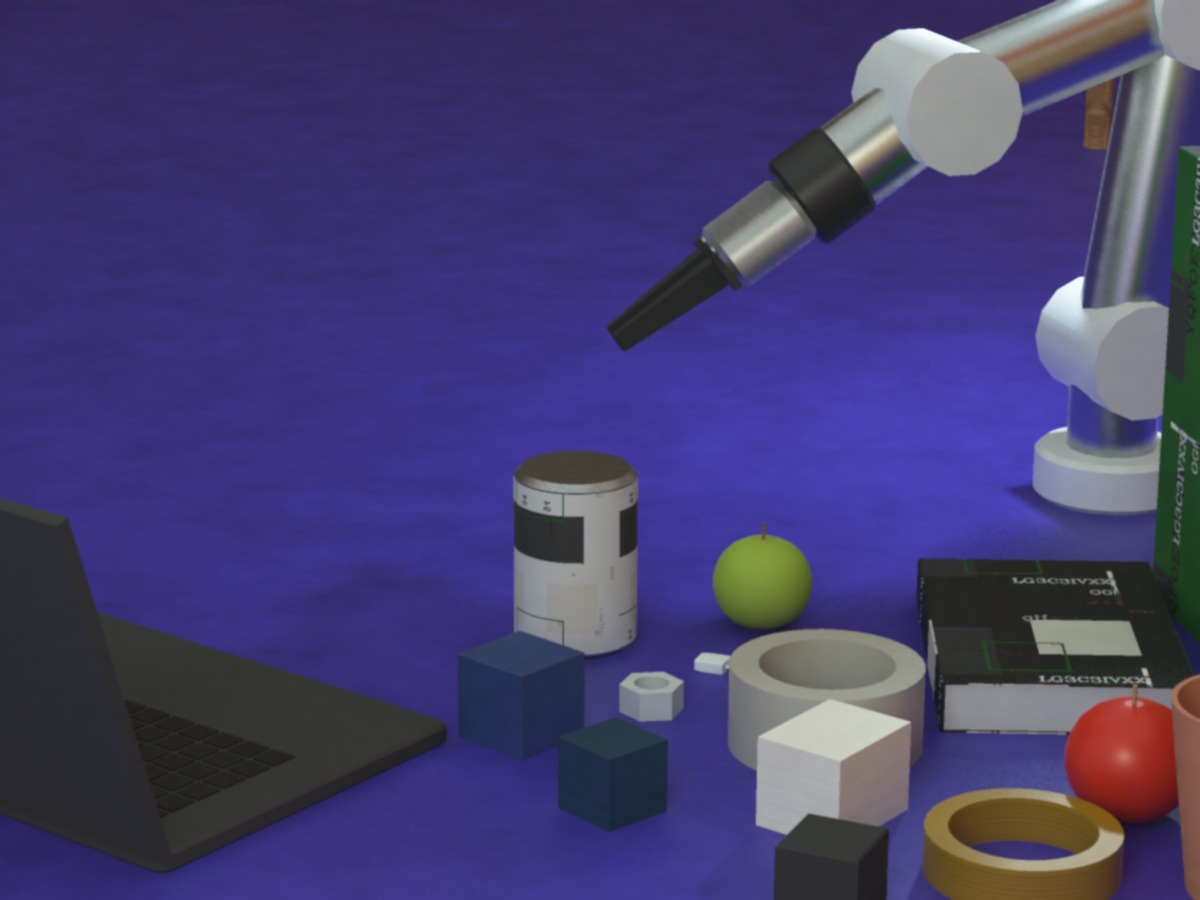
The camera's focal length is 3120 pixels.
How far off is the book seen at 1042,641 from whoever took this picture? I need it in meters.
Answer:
1.81
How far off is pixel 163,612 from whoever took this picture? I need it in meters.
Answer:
1.93
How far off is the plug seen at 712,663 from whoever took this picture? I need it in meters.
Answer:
1.83
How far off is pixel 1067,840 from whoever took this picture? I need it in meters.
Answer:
1.60
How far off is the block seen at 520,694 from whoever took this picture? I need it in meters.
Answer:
1.70
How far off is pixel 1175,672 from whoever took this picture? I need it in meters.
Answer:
1.76
